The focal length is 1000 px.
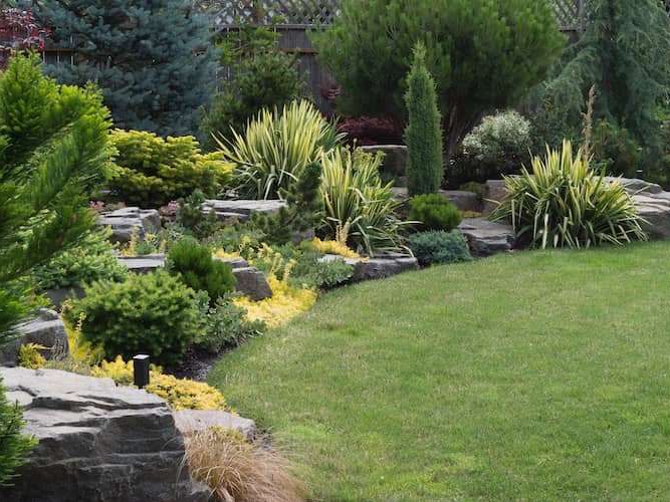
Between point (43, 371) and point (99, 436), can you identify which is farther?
point (43, 371)

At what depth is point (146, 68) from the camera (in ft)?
44.6

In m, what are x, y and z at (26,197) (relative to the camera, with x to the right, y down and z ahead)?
(-0.62, -0.11, 2.09)

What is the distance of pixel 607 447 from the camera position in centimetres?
452

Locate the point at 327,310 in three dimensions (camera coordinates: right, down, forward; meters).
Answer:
(-0.05, 0.45, 7.59)

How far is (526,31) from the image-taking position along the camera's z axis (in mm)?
12996

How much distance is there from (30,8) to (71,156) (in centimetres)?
1223

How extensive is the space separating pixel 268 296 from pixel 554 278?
8.68ft

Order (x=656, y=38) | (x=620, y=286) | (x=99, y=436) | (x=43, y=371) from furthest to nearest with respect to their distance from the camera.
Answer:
(x=656, y=38)
(x=620, y=286)
(x=43, y=371)
(x=99, y=436)

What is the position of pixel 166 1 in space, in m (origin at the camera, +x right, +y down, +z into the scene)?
(-2.26, -3.37, 13.73)

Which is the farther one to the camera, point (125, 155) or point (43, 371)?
point (125, 155)

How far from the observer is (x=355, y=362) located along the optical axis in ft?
20.2

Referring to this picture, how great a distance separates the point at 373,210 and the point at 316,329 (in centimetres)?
320

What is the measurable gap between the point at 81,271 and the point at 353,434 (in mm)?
2579

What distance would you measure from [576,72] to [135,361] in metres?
11.7

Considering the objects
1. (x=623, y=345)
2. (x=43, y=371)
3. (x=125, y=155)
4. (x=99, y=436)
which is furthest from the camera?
(x=125, y=155)

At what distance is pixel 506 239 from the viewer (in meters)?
10.5

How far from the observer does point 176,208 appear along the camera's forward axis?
9.63 meters

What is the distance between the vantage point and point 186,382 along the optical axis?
5384mm

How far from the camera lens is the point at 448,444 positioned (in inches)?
183

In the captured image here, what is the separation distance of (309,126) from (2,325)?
31.1 feet

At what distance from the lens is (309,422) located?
5.03 m

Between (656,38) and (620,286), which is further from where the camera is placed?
(656,38)
